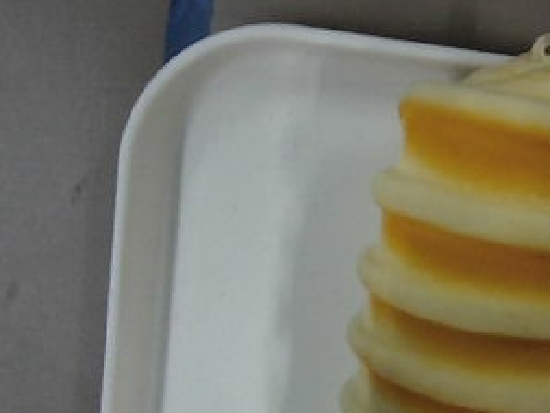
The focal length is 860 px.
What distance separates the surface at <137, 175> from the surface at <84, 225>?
24 mm
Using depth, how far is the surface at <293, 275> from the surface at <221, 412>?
39 mm
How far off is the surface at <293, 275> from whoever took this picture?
201 mm
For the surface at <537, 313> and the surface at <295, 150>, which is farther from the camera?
the surface at <295, 150>
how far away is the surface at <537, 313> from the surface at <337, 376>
66 mm
